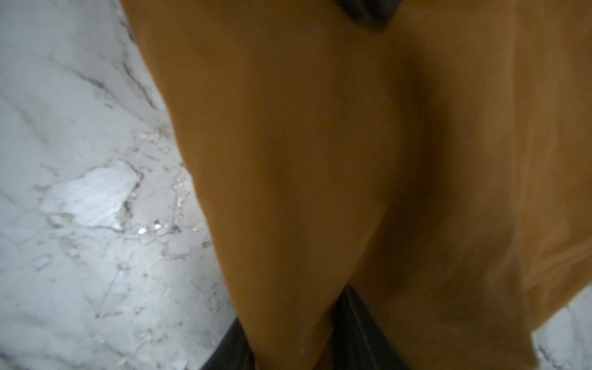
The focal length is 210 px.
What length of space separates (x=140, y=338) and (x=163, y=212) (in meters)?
0.048

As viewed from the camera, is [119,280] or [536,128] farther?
[536,128]

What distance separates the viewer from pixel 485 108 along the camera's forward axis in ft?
0.283

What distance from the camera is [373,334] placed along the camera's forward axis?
0.210 ft

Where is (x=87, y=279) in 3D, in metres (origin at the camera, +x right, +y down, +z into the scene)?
(-0.076, 0.032, 0.075)

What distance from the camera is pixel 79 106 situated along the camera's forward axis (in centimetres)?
7.0

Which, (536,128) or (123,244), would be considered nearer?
(123,244)

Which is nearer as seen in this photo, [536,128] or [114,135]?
[114,135]

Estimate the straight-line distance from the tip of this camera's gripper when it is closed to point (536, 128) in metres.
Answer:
0.137

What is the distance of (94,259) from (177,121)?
56mm

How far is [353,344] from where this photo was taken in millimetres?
64

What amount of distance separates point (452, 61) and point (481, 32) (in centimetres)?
1.8

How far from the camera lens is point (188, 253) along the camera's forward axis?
84mm

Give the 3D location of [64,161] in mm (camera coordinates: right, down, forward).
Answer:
(-78, -7, 70)

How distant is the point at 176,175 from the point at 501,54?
0.458 feet

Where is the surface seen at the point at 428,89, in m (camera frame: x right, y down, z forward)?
(0.051, -0.034, 0.081)

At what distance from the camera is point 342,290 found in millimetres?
86

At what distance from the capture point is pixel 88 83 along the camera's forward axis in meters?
0.070

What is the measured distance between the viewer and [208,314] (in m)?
0.089

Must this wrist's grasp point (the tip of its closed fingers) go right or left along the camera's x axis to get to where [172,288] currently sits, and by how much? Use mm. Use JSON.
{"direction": "left", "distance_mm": 55}

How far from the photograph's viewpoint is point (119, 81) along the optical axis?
0.072 metres

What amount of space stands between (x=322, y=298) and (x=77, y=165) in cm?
9.8

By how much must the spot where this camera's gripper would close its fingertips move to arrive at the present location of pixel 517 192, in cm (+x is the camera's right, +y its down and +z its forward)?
(10.9, -4.7, 1.2)
